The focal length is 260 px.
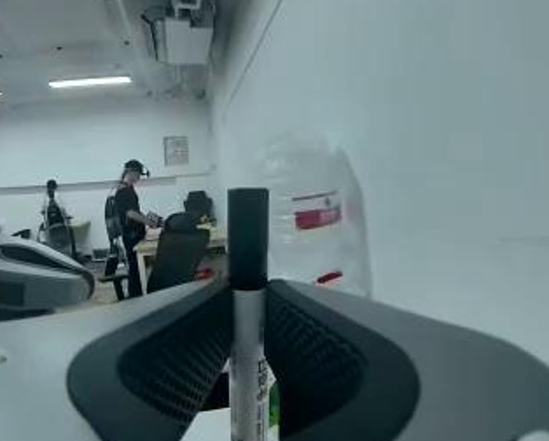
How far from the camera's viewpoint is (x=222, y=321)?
0.108m

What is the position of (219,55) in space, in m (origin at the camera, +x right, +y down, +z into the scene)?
(-0.664, -1.977, 2.729)

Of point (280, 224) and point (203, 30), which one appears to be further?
point (203, 30)

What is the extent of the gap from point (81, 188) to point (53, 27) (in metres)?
2.641

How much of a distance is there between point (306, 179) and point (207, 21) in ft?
7.572

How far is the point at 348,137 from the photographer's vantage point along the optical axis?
817mm

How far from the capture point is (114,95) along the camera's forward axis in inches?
148.12

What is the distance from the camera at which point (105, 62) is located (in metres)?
3.021

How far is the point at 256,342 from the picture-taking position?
0.115 meters

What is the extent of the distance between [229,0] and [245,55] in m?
0.826

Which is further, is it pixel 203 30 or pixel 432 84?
pixel 203 30

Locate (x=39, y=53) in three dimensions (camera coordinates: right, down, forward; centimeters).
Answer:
(-330.2, -213.1, 237.1)

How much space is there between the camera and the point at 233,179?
286.9 centimetres

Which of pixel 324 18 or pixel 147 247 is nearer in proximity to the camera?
pixel 324 18

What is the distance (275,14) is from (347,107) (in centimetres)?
83.0

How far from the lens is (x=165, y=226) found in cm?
202.5

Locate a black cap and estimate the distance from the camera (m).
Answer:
(249, 240), 0.110 m

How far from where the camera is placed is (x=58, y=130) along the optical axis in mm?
3528
